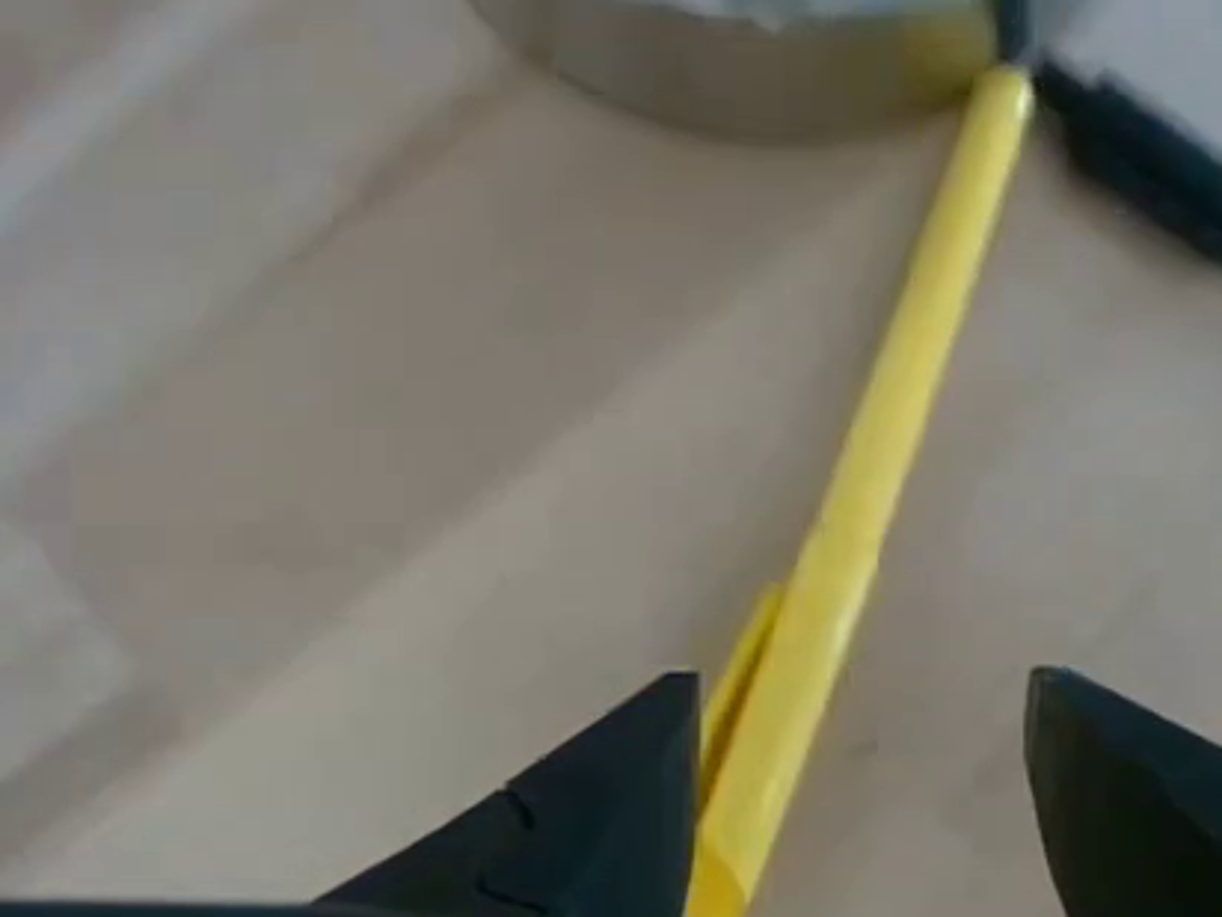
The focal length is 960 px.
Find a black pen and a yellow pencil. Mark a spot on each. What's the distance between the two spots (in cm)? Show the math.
Black pen: pixel (1134, 152), depth ≈ 14.8 cm
Yellow pencil: pixel (790, 651), depth ≈ 14.4 cm
Difference across the image ≈ 9.4 cm
Depth difference = 14.8 - 14.4 = 0.4 cm
Distance = sqrt(difference across the image^2 + depth difference^2) = sqrt(9.4^2 + 0.4^2) = 9.4 cm
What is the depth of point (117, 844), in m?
0.146
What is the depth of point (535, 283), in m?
0.151
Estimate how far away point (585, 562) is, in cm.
15.0
